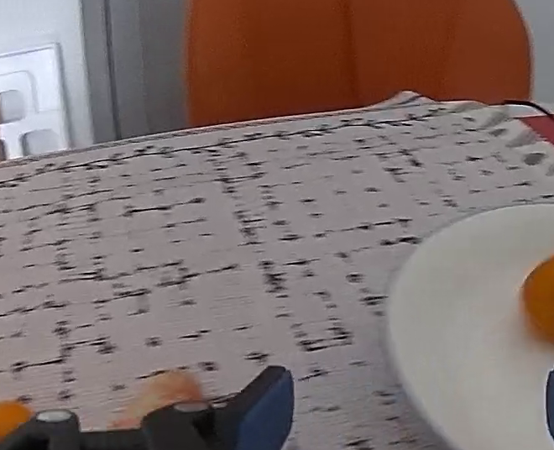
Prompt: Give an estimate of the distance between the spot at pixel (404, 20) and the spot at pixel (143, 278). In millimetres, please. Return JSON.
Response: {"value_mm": 592}

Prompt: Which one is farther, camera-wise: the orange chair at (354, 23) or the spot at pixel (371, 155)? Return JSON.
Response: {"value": "orange chair at (354, 23)"}

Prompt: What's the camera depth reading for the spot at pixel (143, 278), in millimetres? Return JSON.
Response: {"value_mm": 328}

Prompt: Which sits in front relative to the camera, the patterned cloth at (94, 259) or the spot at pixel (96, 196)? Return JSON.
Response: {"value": "patterned cloth at (94, 259)"}

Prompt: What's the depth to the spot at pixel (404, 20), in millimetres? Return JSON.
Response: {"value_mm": 784}

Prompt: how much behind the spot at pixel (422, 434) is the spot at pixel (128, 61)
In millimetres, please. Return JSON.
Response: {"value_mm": 1377}

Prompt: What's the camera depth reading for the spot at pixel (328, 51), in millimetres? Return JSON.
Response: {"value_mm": 756}

